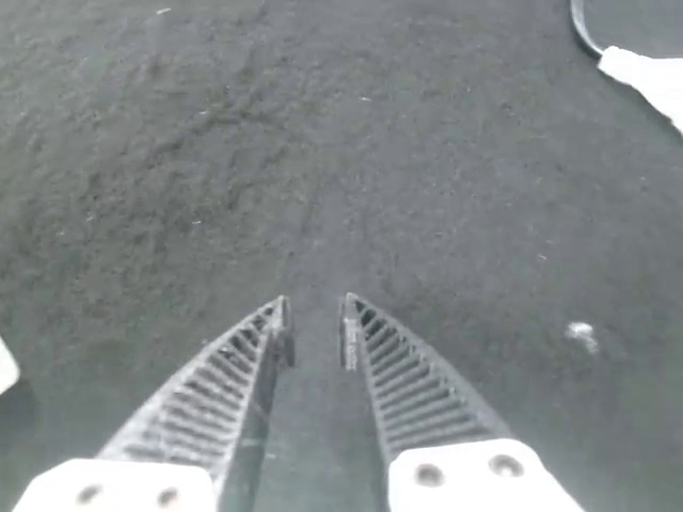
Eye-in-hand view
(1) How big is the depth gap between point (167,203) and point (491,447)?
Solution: approx. 3.6 inches
